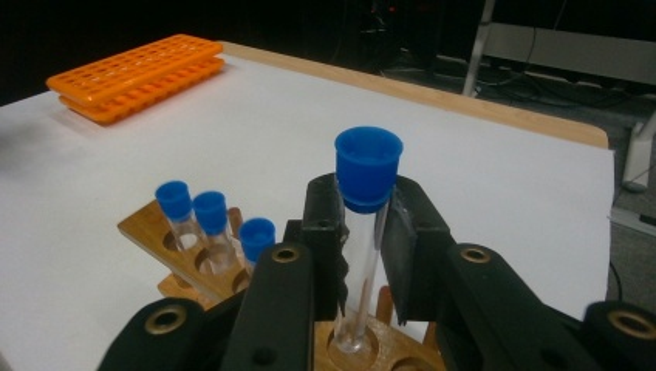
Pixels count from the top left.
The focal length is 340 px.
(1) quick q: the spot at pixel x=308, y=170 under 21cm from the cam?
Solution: No
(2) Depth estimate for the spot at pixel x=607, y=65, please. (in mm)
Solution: About 1368mm
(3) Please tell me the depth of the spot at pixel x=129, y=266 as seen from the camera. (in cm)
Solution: About 29.4cm
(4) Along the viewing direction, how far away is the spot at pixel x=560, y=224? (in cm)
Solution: About 31.3cm
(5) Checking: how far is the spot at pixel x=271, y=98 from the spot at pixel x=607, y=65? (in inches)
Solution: About 60.7in
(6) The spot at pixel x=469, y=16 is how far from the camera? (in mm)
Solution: About 1854mm
